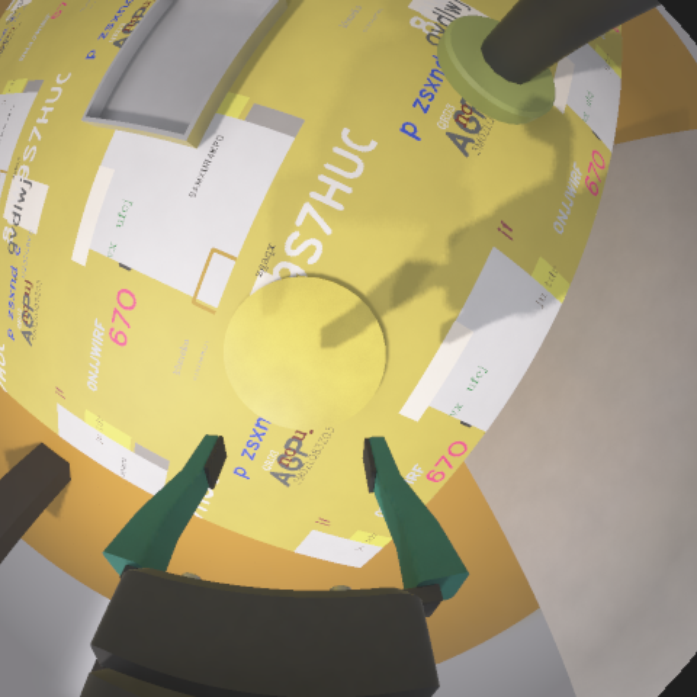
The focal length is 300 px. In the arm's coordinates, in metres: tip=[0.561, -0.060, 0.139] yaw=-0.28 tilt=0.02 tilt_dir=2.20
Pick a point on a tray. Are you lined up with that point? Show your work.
Tray: pixel (180, 67)
Where the gripper would land: (302, 385)
Offset right in the picture: about -0.080 m
Offset up in the picture: about 0.227 m
Picture right, in the arm's axes = (cos(yaw), sin(yaw)) = (cos(-0.28), sin(-0.28)) = (0.961, -0.276)
Picture up, in the arm's axes = (-sin(yaw), cos(yaw)) = (0.276, 0.961)
Move = offset right * picture right + offset up * picture up = -0.080 * (0.961, -0.276) + 0.227 * (0.276, 0.961) = (-0.014, 0.240) m
Goal = tip + move = (0.561, -0.060) + (-0.014, 0.240) = (0.547, 0.180) m
Length of the move = sqrt((-0.014)^2 + 0.240^2) = 0.240 m
Lined up (within 0.02 m)? 0.240 >= 0.02, so no
